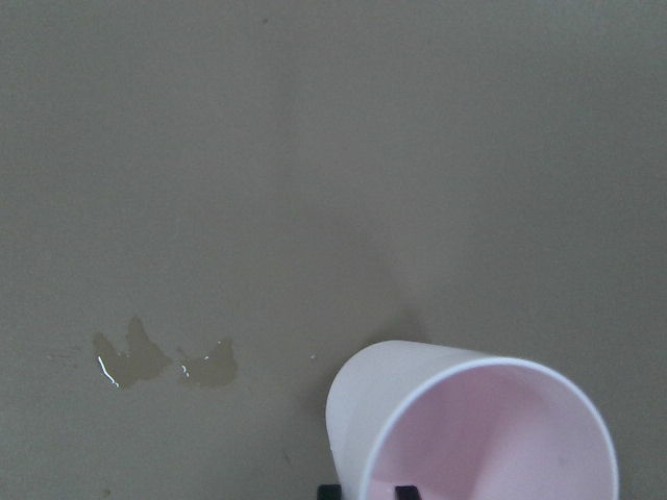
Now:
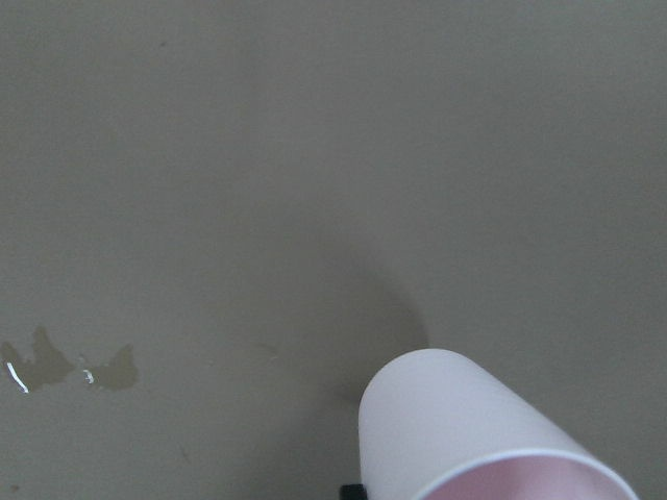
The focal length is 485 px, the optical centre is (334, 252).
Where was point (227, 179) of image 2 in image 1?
[335, 157]
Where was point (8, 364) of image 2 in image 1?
[99, 357]
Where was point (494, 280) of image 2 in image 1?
[621, 266]
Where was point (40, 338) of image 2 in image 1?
[135, 329]
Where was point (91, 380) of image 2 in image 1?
[188, 376]
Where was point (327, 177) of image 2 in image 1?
[442, 154]
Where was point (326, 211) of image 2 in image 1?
[441, 192]
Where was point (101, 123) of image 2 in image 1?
[204, 98]
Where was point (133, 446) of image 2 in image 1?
[231, 448]
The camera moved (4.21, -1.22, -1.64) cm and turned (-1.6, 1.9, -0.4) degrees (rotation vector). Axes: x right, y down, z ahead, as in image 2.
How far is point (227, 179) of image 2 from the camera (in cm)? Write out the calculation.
Match in image 1: (335, 157)
Lens distortion: small
With the camera's turn undone = (335, 157) rotated by (1.6, -1.9, 0.4) degrees = (320, 143)
Parallax in x = 320 − 227 = 93 px
Pixels from centre = 320 − 334 = -14 px
Depth = (focal length × move right − pixels from centre × move ahead) ÷ parallax = (485 × 4.21 − (-14) × (-1.64)) ÷ 93 = (2041.85 − 22.96) ÷ 93 = 2018.89 ÷ 93 = 21.7 cm
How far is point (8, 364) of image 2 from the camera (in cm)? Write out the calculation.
Match in image 1: (99, 357)
Lens distortion: small
With the camera's turn undone = (99, 357) rotated by (1.6, -1.9, 0.4) degrees = (80, 343)
Parallax in x = 80 − 8 = 72 px
Pixels from centre = 80 − 334 = -254 px
Depth = (focal length × move right − pixels from centre × move ahead) ÷ parallax = (485 × 4.21 − (-254) × (-1.64)) ÷ 72 = (2041.85 − 416.56) ÷ 72 = 1625.29 ÷ 72 = 22.6 cm
